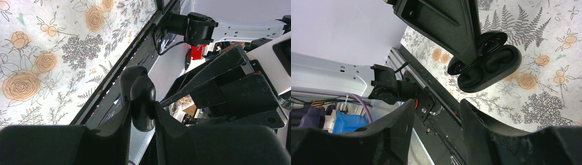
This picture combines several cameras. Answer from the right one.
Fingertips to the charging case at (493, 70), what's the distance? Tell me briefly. The gap between the jaw tips and the charging case at (493, 70) is about 6.2 cm.
